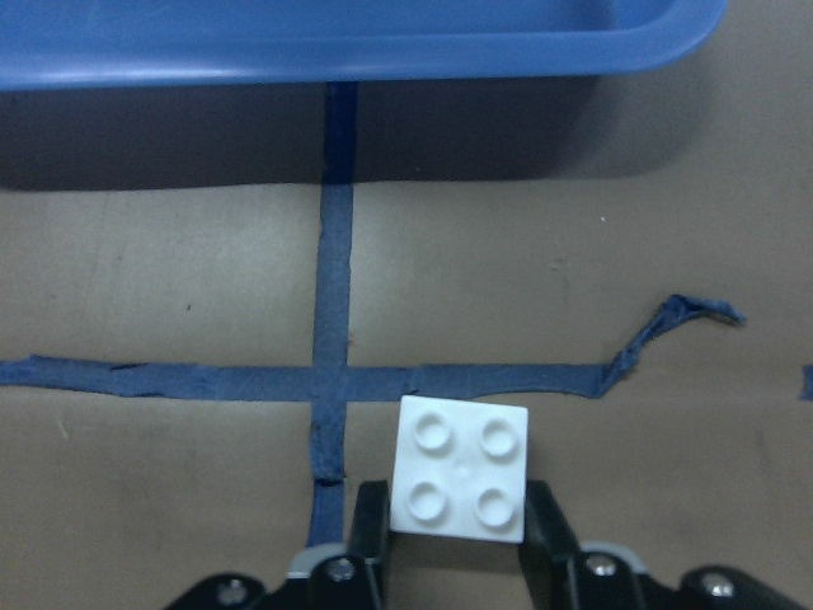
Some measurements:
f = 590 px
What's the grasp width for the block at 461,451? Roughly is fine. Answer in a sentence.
A grasp on the block at 461,451 requires a jaw opening of about 3 centimetres.
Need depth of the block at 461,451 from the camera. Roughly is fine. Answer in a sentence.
The camera is separated from the block at 461,451 by 14 centimetres.
